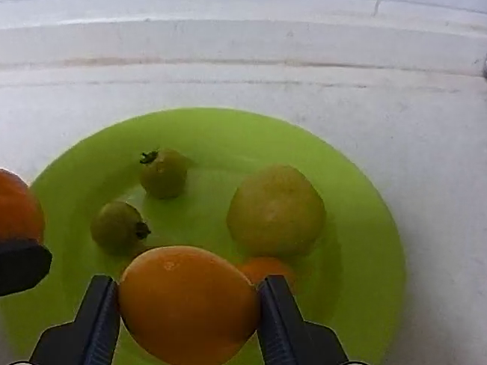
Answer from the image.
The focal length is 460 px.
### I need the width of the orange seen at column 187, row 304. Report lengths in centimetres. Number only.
3.5

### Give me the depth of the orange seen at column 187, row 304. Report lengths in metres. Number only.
0.106

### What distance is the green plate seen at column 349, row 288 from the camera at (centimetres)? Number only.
22.2

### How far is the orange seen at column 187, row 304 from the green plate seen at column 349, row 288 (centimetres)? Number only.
14.7

